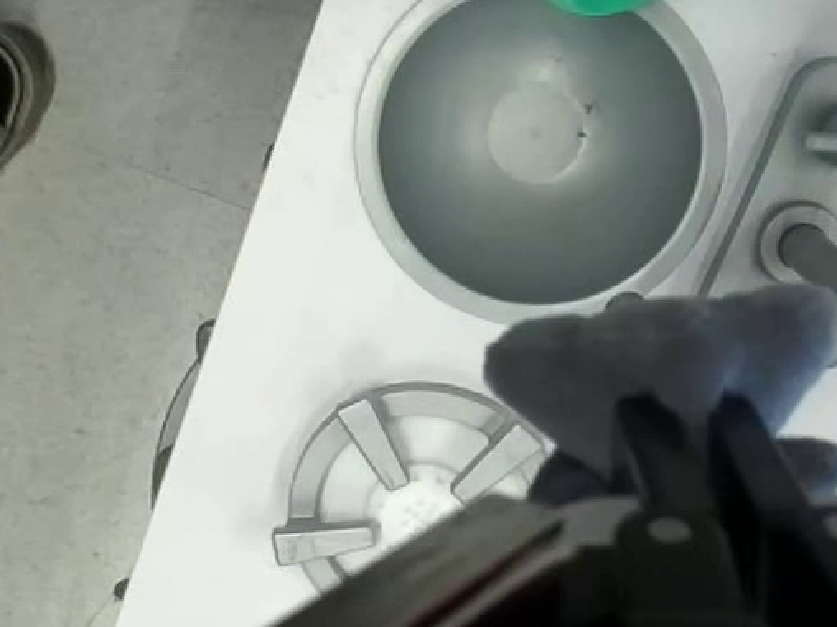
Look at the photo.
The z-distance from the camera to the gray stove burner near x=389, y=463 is 56.3cm.
